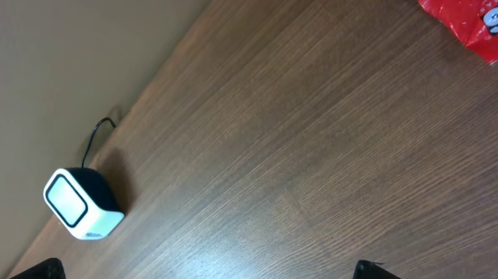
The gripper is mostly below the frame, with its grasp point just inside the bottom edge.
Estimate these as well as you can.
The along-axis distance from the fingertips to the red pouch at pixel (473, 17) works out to 21.7 centimetres.
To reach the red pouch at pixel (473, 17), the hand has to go right.
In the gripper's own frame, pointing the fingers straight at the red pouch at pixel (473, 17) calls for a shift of 22.9 centimetres right and 8.0 centimetres up.
